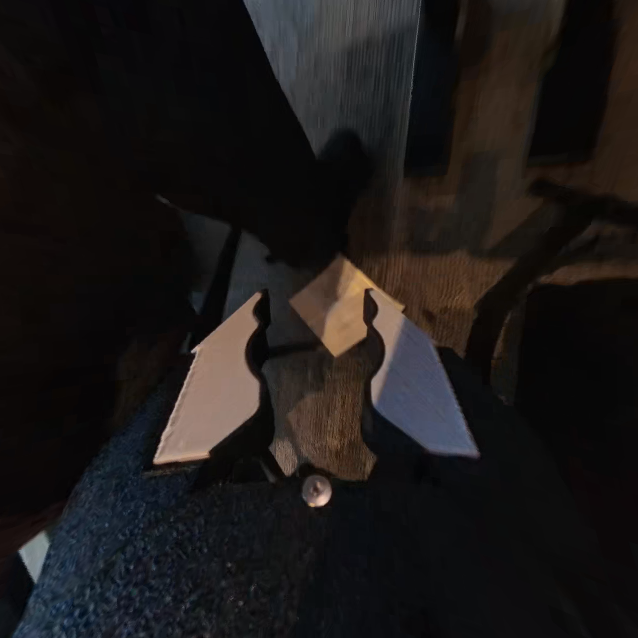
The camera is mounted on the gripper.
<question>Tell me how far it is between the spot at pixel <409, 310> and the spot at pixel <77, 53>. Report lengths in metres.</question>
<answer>0.515 m.</answer>
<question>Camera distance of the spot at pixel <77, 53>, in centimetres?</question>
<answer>12.4 cm.</answer>
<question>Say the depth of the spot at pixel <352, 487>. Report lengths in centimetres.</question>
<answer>5.2 cm.</answer>
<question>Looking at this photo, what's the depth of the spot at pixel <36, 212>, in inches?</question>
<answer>5.4 in.</answer>
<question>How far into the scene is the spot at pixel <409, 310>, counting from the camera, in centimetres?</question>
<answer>53.4 cm.</answer>
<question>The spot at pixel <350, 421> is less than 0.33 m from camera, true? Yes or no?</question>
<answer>No.</answer>
